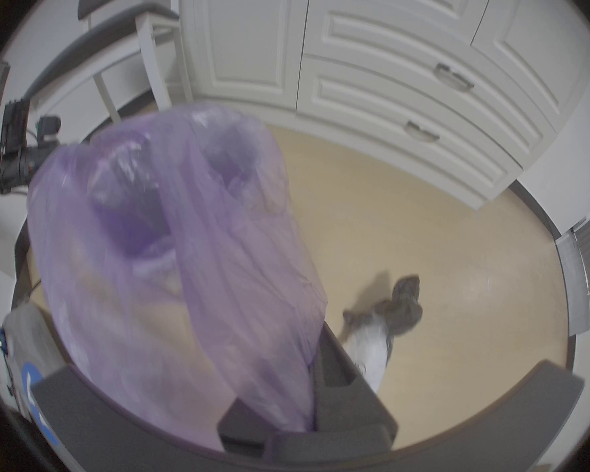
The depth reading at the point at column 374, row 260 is 37.1 cm.
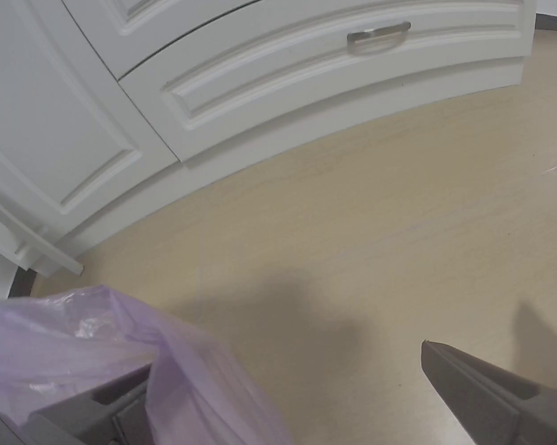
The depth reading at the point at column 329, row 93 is 35.8 cm.
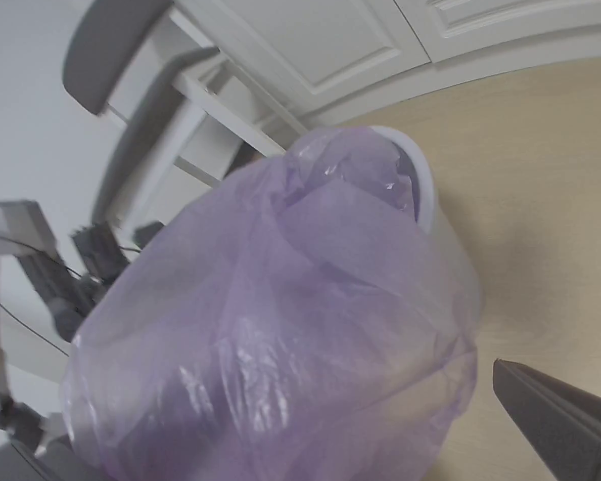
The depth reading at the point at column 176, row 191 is 105.9 cm.
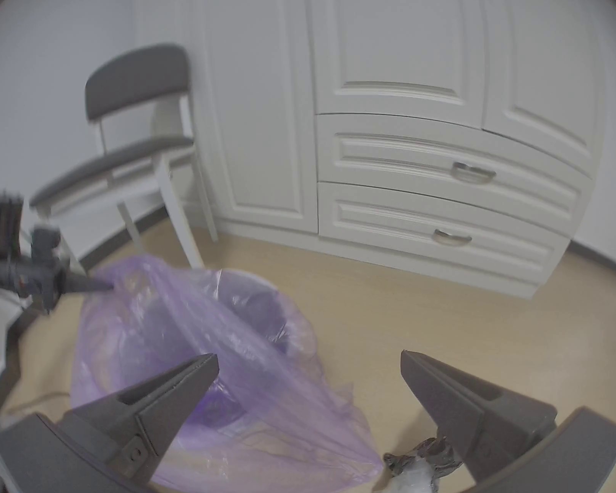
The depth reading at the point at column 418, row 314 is 47.0 cm.
